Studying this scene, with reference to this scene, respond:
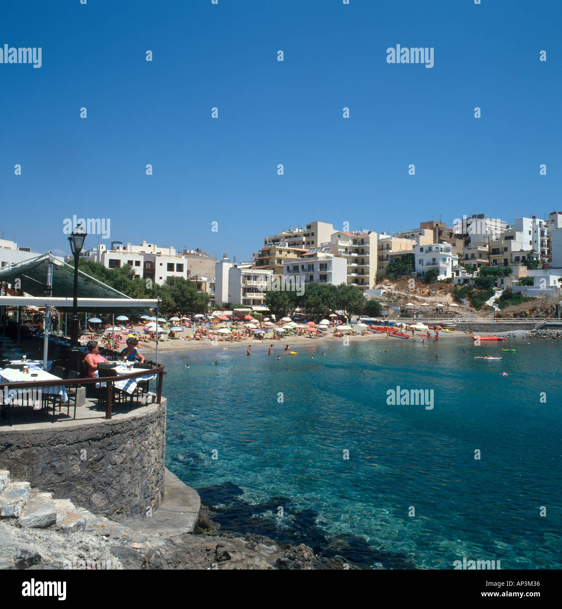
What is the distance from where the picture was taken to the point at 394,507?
1247 cm

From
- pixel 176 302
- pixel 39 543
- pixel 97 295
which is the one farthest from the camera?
pixel 176 302

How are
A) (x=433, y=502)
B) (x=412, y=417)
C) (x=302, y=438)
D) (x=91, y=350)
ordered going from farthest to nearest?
(x=412, y=417) > (x=302, y=438) > (x=433, y=502) > (x=91, y=350)

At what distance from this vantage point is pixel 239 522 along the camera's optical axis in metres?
11.4

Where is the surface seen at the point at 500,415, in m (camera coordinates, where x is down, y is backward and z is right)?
(5.98, -23.53, 11.85)

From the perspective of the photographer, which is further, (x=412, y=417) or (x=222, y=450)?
(x=412, y=417)

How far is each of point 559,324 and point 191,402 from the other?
231 ft

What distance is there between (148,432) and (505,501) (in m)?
10.7

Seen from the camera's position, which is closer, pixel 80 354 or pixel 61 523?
pixel 61 523

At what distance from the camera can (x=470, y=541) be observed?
10.9 meters

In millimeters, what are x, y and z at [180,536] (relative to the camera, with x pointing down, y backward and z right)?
(4523, -8508, -1972)

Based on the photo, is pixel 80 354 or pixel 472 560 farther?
pixel 80 354

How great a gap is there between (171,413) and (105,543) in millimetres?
15527

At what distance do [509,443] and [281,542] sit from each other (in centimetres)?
1269

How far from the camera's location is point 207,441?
17.7m

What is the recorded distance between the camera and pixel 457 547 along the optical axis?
10.6 m

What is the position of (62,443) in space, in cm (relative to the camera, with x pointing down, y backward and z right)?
(240, -751, -377)

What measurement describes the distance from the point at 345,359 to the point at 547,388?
1836cm

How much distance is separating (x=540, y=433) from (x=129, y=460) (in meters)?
19.1

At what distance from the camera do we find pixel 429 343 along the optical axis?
6206 centimetres

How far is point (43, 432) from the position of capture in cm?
736

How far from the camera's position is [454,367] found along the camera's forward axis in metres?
41.1

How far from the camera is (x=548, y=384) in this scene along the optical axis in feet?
107
